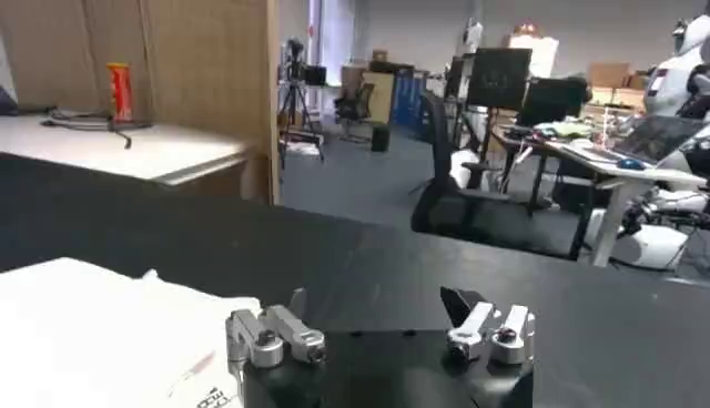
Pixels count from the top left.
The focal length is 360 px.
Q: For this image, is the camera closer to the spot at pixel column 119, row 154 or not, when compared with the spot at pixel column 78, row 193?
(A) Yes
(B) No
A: B
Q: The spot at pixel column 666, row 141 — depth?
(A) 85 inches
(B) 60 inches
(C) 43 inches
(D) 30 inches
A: B
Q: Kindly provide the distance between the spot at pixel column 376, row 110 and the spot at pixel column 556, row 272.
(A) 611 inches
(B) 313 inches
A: B
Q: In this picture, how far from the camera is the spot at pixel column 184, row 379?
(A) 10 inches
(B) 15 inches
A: A
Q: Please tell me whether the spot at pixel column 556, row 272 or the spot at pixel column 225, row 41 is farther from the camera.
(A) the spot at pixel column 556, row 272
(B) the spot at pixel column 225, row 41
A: B
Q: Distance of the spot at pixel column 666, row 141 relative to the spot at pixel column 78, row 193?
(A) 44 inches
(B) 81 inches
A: B
